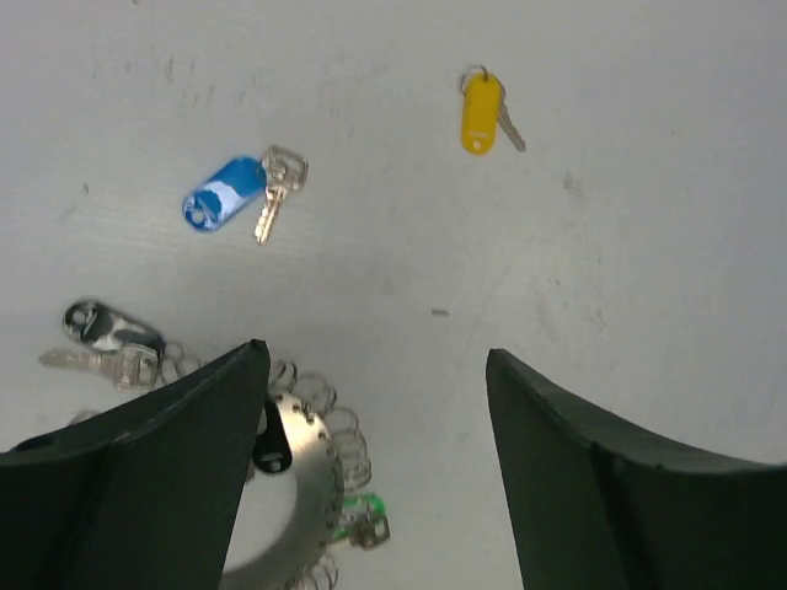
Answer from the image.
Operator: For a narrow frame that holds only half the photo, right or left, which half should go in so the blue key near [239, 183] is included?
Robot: left
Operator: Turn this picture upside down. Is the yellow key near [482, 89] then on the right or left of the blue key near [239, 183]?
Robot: left
